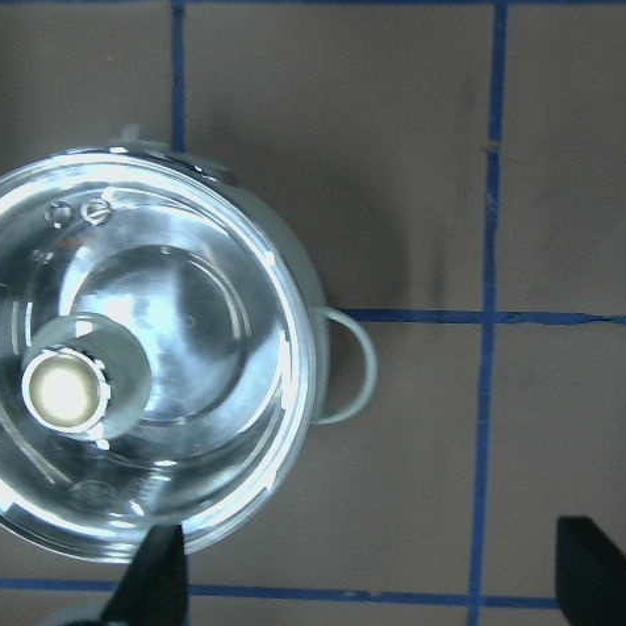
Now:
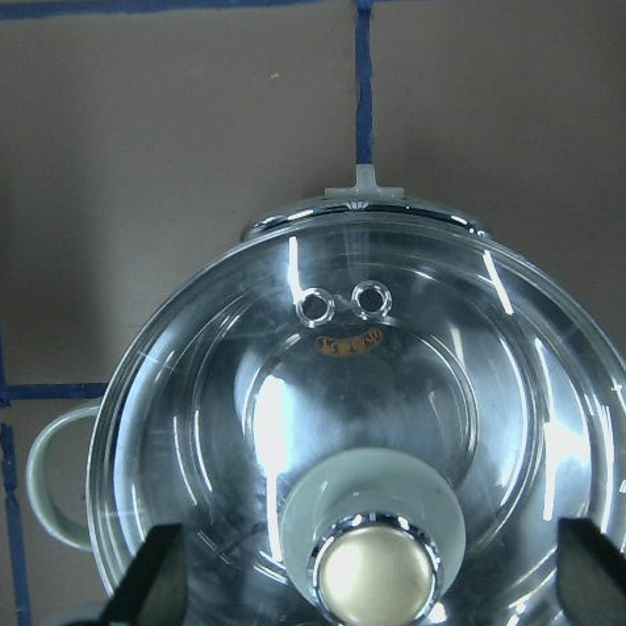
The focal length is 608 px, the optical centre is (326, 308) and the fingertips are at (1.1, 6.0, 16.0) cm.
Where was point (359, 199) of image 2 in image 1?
[122, 146]
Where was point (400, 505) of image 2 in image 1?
[100, 351]
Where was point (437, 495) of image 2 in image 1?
[129, 349]
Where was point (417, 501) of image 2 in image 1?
[113, 350]
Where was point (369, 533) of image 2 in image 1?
[71, 359]
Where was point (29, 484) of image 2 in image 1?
out of view
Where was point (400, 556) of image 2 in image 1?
[85, 380]
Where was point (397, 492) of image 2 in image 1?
[102, 342]
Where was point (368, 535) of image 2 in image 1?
[71, 361]
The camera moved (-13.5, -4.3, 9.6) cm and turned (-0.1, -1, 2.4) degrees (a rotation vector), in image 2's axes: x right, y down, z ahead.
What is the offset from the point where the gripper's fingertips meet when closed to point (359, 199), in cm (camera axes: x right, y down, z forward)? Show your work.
Same point in image 1: (122, 146)
Lens distortion: small
With the camera's turn undone = (122, 146) rotated by (0.1, 1, -2.4) degrees = (127, 154)
Parallax in x = 127 - 359 = -232 px
Pixels from centre = 127 - 326 = -199 px
Depth = (focal length * move right - pixels from centre * move ahead) / parallax = (608 * (-13.5) - (-199) * 9.6) / (-232) = (-8208 - (-1910.4)) / (-232) = -6297.6 / (-232) = 27.1 cm
Right of the camera = (x - centre x) * depth / focal length = (359 - 326) * 27.1 / 608 = 1.5 cm
Down from the camera = (y - centre y) * depth / focal length = (199 - 308) * 27.1 / 608 = -4.9 cm
From the fingertips = (right, down, depth) - fingertips = (1.5, -4.9, 27.1) - (1.1, 6.0, 16.0) = (0.4, -10.9, 11.1) cm
Is that point where the fingertips would close? no
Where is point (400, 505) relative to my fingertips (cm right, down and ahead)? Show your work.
Same point in image 1: (100, 351)
Lens distortion: small
With the camera's turn undone = (100, 351) rotated by (0.1, 1, -2.4) degrees = (114, 359)
Parallax in x = 114 - 400 = -286 px
Pixels from centre = 114 - 326 = -212 px
Depth = (focal length * move right - pixels from centre * move ahead) / parallax = (608 * (-13.5) - (-212) * 9.6) / (-286) = (-8208 - (-2035.2)) / (-286) = -6172.8 / (-286) = 21.6 cm
Right of the camera = (x - centre x) * depth / focal length = (400 - 326) * 21.6 / 608 = 2.6 cm
Down from the camera = (y - centre y) * depth / focal length = (505 - 308) * 21.6 / 608 = 7.0 cm
From the fingertips = (right, down, depth) - fingertips = (2.6, 7.0, 21.6) - (1.1, 6.0, 16.0) = (1.5, 1.0, 5.6) cm
Is that point where the fingertips would close? no
